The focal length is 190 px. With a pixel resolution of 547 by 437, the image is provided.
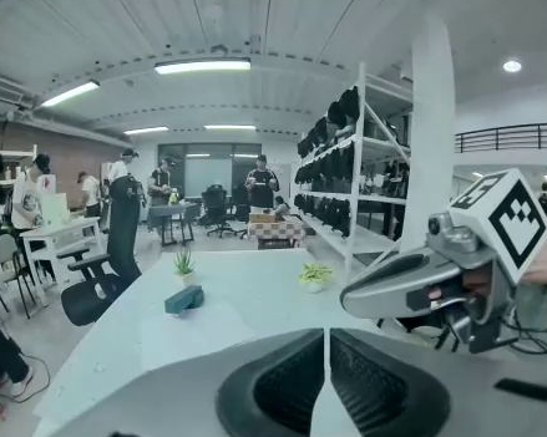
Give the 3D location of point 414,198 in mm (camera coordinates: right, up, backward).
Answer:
(1009, 167, -1118)

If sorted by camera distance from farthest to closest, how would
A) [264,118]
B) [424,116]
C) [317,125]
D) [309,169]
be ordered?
[264,118]
[309,169]
[317,125]
[424,116]

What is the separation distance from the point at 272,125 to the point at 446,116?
4.336 m

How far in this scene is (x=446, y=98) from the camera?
0.894m

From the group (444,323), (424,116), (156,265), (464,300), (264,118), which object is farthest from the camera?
(264,118)

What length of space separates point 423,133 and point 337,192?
106.2 cm

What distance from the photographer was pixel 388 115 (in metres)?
1.520

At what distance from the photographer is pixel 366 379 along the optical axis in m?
0.057

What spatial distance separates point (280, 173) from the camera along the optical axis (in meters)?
4.994

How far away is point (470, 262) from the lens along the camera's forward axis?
0.088 meters

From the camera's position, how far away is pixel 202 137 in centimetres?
498.9

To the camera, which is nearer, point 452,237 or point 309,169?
point 452,237

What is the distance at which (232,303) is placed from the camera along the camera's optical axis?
458mm

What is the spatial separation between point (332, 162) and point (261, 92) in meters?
2.895

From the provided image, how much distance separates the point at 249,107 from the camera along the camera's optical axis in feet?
13.662

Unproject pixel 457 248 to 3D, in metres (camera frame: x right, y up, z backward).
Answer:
(0.151, -0.023, -0.107)

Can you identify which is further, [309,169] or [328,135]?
[309,169]

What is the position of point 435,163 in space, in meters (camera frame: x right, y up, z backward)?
(1.122, 0.428, -1.002)

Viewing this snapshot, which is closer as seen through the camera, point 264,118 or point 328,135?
point 328,135

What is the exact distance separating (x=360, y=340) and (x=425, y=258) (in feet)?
0.404

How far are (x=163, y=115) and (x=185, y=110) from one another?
2.190ft

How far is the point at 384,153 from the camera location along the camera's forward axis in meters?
1.458

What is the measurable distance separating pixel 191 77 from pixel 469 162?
790.7cm
